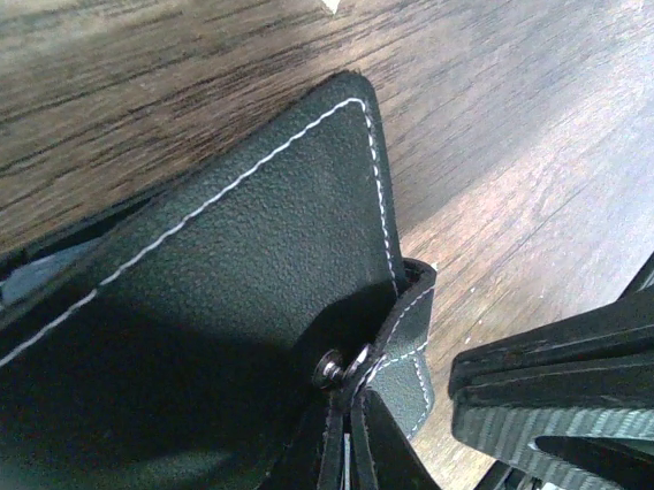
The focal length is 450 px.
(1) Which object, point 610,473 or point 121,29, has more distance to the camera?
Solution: point 610,473
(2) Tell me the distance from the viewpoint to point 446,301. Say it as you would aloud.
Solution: fifteen centimetres
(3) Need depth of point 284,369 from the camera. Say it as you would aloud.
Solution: nine centimetres
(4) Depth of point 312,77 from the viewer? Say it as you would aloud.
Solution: eight centimetres
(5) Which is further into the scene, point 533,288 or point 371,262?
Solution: point 533,288
